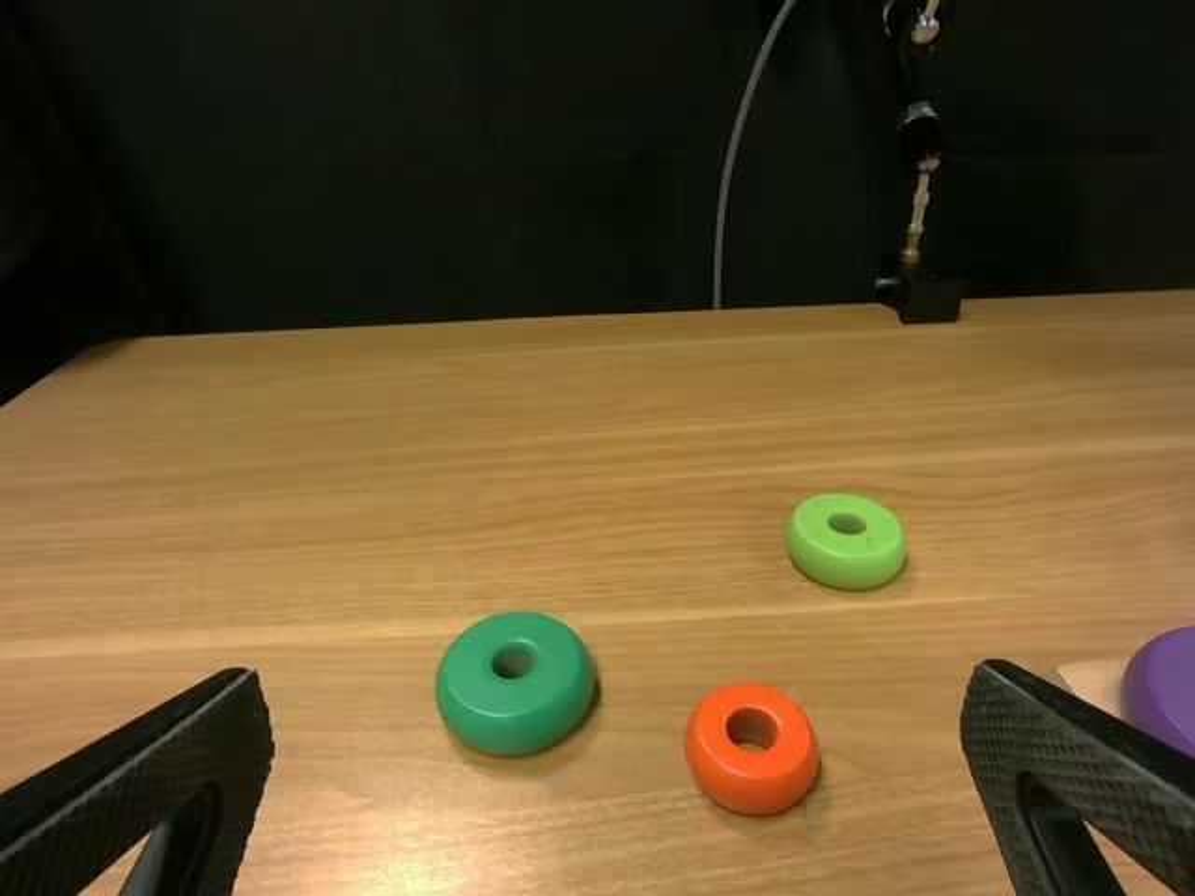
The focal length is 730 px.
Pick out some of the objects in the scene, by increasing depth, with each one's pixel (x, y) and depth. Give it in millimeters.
- orange ring: [751, 749]; 248 mm
- dark green ring: [508, 684]; 257 mm

